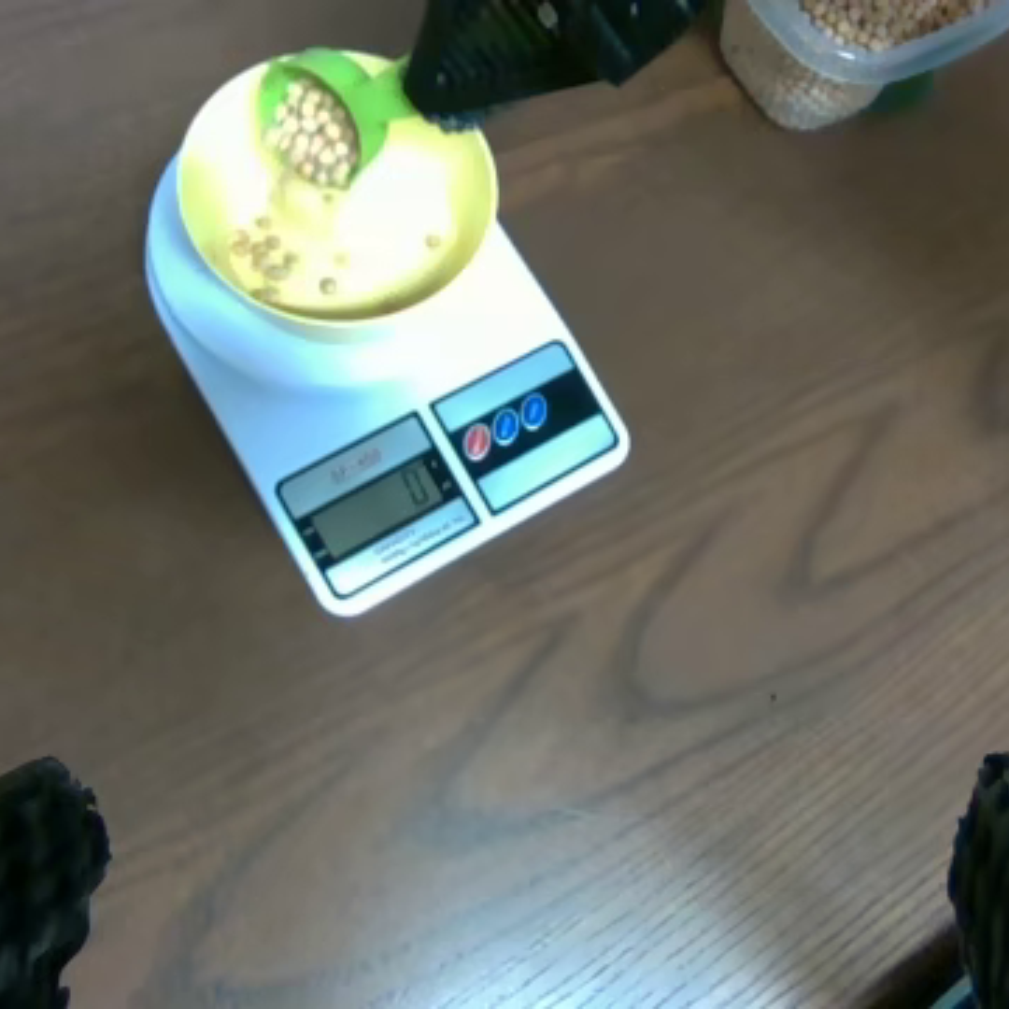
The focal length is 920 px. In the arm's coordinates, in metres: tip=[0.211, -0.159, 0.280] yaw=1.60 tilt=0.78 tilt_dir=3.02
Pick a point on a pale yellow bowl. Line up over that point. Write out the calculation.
Pale yellow bowl: at (382, 236)
Spot straight below the gripper: (426, 805)
Error right in the picture ≈ -0.031 m
Error up in the picture ≈ 0.226 m
Picture right, in the arm's axes = (cos(yaw), sin(yaw)) = (cos(1.60), sin(1.60)) = (-0.029, 1.000)
Picture up, in the arm's axes = (-sin(yaw), cos(yaw)) = (-1.000, -0.029)
Move = error right · picture right + error up · picture up = -0.031 · (-0.029, 1.000) + 0.226 · (-1.000, -0.029) = (-0.225, -0.038) m
Target = tip + move = (0.211, -0.159) + (-0.225, -0.038) = (-0.014, -0.197) m
Length of the move = √((-0.225)² + (-0.038)²) = 0.228 m
Lined up before the move (within 0.02 m)? 0.228 ≥ 0.02, so no
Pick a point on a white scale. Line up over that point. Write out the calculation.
White scale: at (413, 435)
Spot straight below the gripper: (426, 805)
Error right in the picture ≈ -0.014 m
Error up in the picture ≈ 0.147 m
Picture right, in the arm's axes = (cos(yaw), sin(yaw)) = (cos(1.60), sin(1.60)) = (-0.029, 1.000)
Picture up, in the arm's axes = (-sin(yaw), cos(yaw)) = (-1.000, -0.029)
Move = error right · picture right + error up · picture up = -0.014 · (-0.029, 1.000) + 0.147 · (-1.000, -0.029) = (-0.147, -0.018) m
Target = tip + move = (0.211, -0.159) + (-0.147, -0.018) = (0.064, -0.177) m
Length of the move = √((-0.147)² + (-0.018)²) = 0.148 m
Lined up before the move (within 0.02 m)? 0.148 ≥ 0.02, so no
